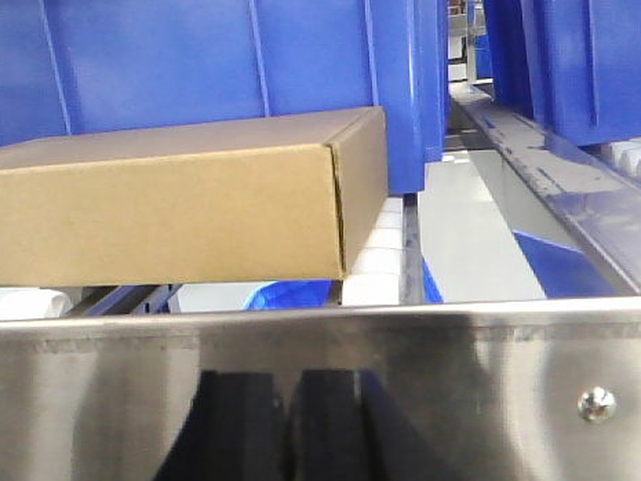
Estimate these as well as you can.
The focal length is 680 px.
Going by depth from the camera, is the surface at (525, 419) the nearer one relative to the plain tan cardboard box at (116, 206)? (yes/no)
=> yes
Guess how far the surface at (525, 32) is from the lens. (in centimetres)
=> The camera is separated from the surface at (525, 32) by 55.0cm.
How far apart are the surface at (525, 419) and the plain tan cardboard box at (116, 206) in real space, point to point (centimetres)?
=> In the real scene, the surface at (525, 419) and the plain tan cardboard box at (116, 206) are separated by 18.4cm, point to point.
